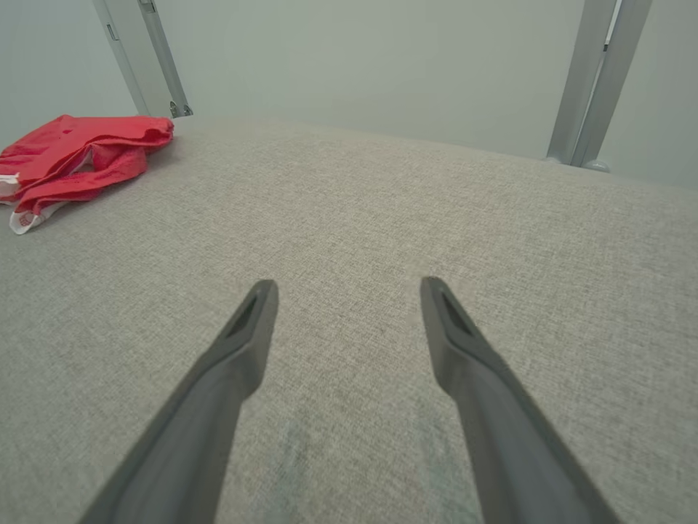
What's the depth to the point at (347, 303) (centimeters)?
18.1 centimeters
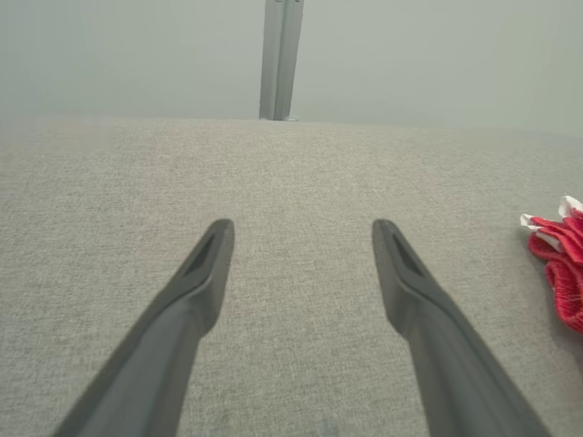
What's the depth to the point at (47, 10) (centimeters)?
54.8 centimeters
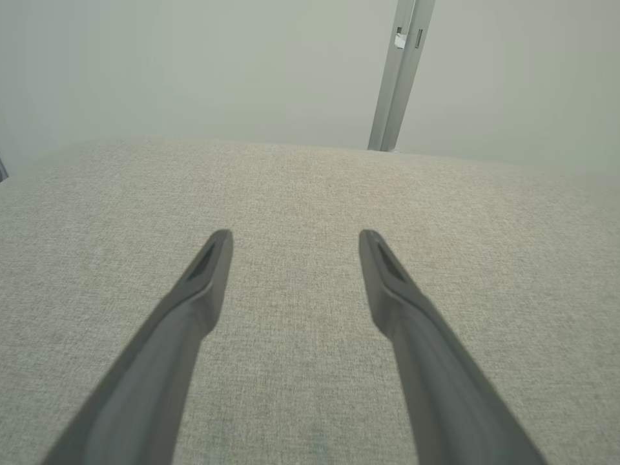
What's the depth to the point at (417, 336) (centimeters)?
7.2 centimeters
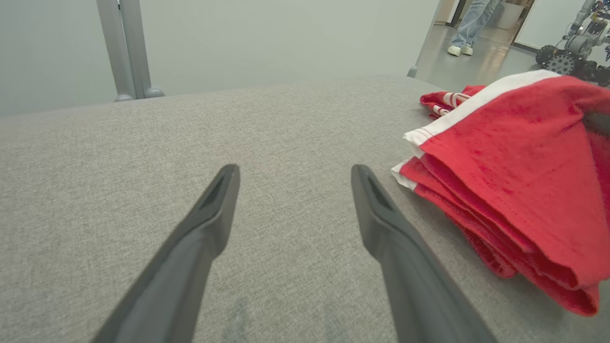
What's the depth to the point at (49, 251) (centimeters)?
14.6 centimeters
